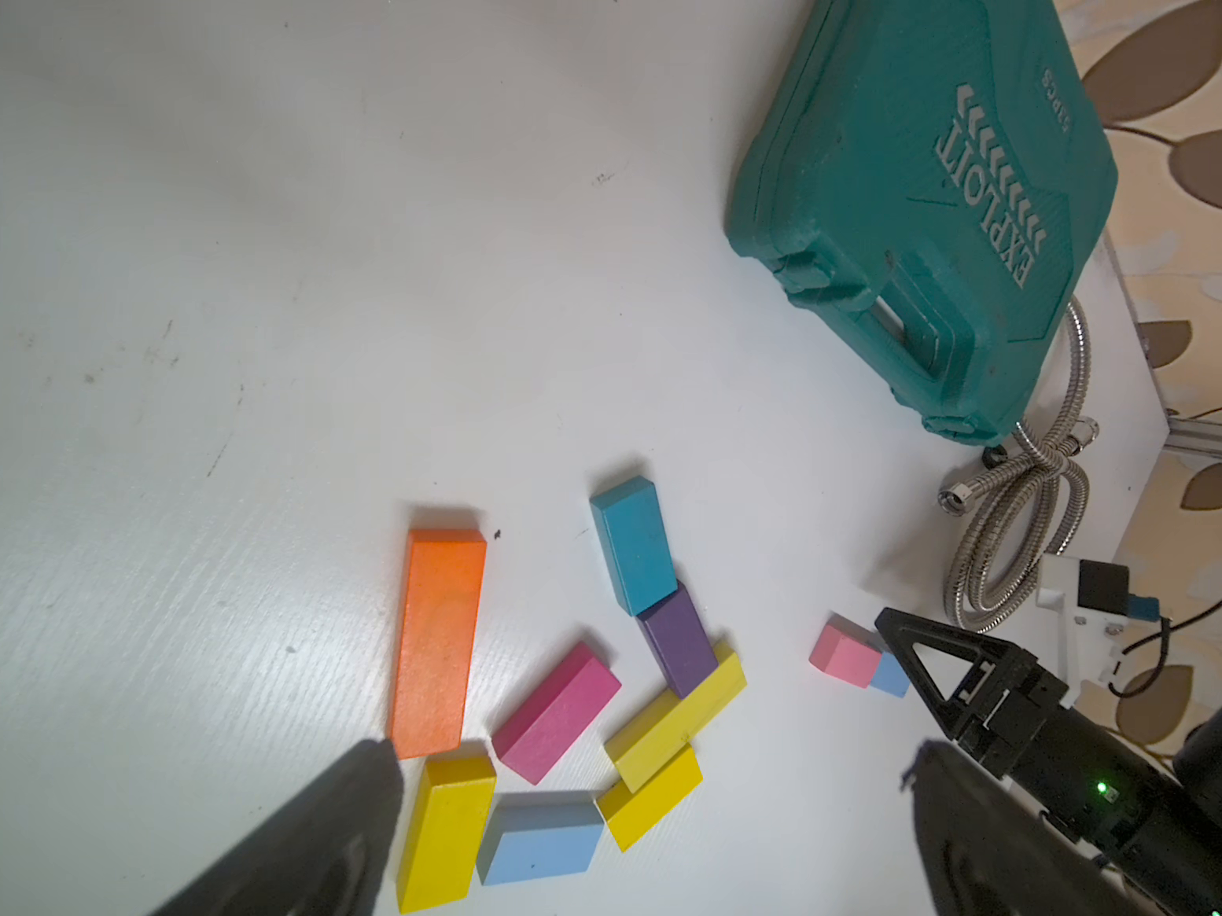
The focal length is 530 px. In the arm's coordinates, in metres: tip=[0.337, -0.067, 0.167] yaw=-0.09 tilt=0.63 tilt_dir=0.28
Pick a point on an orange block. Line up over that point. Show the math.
Orange block: at (445, 555)
Going straight down, the gripper lands at: (447, 520)
Error right in the picture: about -0.004 m
Error up in the picture: about -0.009 m
Picture right, in the arm's axes = (cos(yaw), sin(yaw)) = (cos(-0.09), sin(-0.09)) = (0.996, -0.090)
Picture up, in the arm's axes = (-sin(yaw), cos(yaw)) = (0.090, 0.996)
Move = error right * picture right + error up * picture up = -0.004 * (0.996, -0.090) + (-0.009) * (0.090, 0.996) = (-0.005, -0.009) m
Target = tip + move = (0.337, -0.067) + (-0.005, -0.009) = (0.332, -0.076) m
Distance to move = sqrt((-0.005)^2 + (-0.009)^2) = 0.010 m
Lined up to begin with (within 0.02 m)? 0.010 < 0.02, so yes
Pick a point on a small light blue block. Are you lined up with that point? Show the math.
Small light blue block: at (539, 840)
Going straight down, the gripper lands at: (447, 520)
Error right in the picture: about 0.026 m
Error up in the picture: about -0.162 m
Picture right, in the arm's axes = (cos(yaw), sin(yaw)) = (cos(-0.09), sin(-0.09)) = (0.996, -0.090)
Picture up, in the arm's axes = (-sin(yaw), cos(yaw)) = (0.090, 0.996)
Move = error right * picture right + error up * picture up = 0.026 * (0.996, -0.090) + (-0.162) * (0.090, 0.996) = (0.011, -0.164) m
Target = tip + move = (0.337, -0.067) + (0.011, -0.164) = (0.348, -0.231) m
Distance to move = sqrt(0.011^2 + (-0.164)^2) = 0.164 m
Lined up (within 0.02 m)? 0.164 >= 0.02, so no
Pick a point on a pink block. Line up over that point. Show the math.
Pink block: at (534, 738)
Going straight down, the gripper lands at: (447, 520)
Error right in the picture: about 0.027 m
Error up in the picture: about -0.106 m
Picture right, in the arm's axes = (cos(yaw), sin(yaw)) = (cos(-0.09), sin(-0.09)) = (0.996, -0.090)
Picture up, in the arm's axes = (-sin(yaw), cos(yaw)) = (0.090, 0.996)
Move = error right * picture right + error up * picture up = 0.027 * (0.996, -0.090) + (-0.106) * (0.090, 0.996) = (0.017, -0.108) m
Target = tip + move = (0.337, -0.067) + (0.017, -0.108) = (0.354, -0.175) m
Distance to move = sqrt(0.017^2 + (-0.108)^2) = 0.109 m
Lined up to begin with (within 0.02 m)? 0.109 >= 0.02, so no
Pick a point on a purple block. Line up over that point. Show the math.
Purple block: at (670, 623)
Going straight down, the gripper lands at: (447, 520)
Error right in the picture: about 0.104 m
Error up in the picture: about -0.073 m
Picture right, in the arm's axes = (cos(yaw), sin(yaw)) = (cos(-0.09), sin(-0.09)) = (0.996, -0.090)
Picture up, in the arm's axes = (-sin(yaw), cos(yaw)) = (0.090, 0.996)
Move = error right * picture right + error up * picture up = 0.104 * (0.996, -0.090) + (-0.073) * (0.090, 0.996) = (0.097, -0.082) m
Target = tip + move = (0.337, -0.067) + (0.097, -0.082) = (0.434, -0.149) m
Distance to move = sqrt(0.097^2 + (-0.082)^2) = 0.127 m
Lined up to begin with (within 0.02 m)? 0.127 >= 0.02, so no
